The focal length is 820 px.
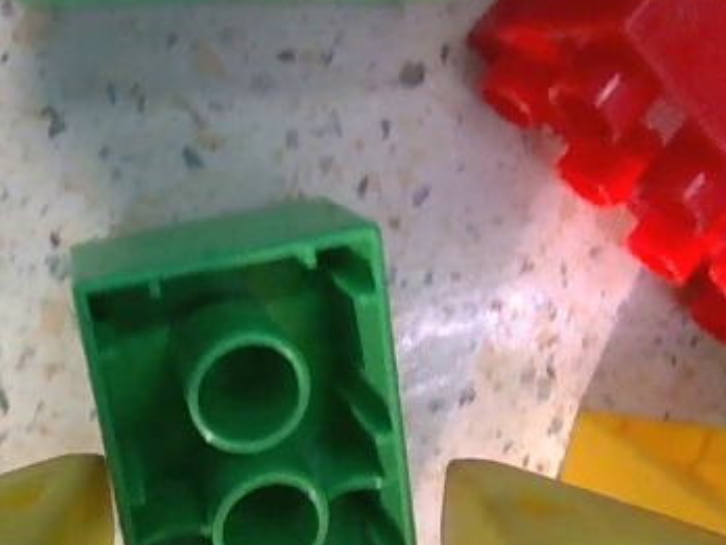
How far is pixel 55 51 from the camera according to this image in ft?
0.294

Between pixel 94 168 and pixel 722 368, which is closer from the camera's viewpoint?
pixel 94 168

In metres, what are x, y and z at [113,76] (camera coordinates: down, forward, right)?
(-0.023, 0.093, -0.030)

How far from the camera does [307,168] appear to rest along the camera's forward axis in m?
0.104

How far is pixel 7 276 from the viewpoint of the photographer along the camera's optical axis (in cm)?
9.4

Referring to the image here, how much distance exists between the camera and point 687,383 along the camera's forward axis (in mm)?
135

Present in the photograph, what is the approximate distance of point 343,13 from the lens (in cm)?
10.1

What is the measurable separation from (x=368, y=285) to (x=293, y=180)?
0.080ft

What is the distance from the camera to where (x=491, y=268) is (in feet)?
0.385

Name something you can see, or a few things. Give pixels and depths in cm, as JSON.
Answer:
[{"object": "upturned green brick", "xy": [255, 433], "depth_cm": 8.4}]

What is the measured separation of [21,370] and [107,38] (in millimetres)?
42

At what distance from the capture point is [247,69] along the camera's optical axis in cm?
9.8

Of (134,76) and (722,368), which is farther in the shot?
(722,368)

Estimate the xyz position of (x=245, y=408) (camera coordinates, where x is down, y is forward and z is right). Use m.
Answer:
(0.014, 0.087, -0.013)

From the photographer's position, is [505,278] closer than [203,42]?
No

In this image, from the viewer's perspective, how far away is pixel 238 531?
90 millimetres

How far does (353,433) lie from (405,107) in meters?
0.042

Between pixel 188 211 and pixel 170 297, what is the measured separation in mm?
17
